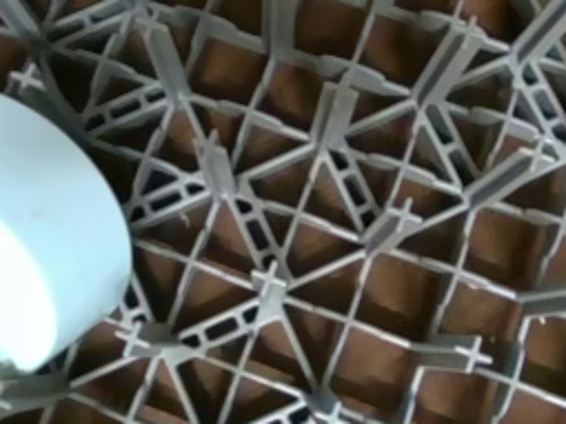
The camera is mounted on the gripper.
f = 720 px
**Question:** Tell me the distance from the camera to the surface at <61, 231>.
**Answer:** ~246 mm

**Question:** Is there a grey rack in view? Write 1 for yes and 0 for no.
**Answer:** 1

**Question:** depth of the surface at <45, 407>
**Answer:** ~321 mm

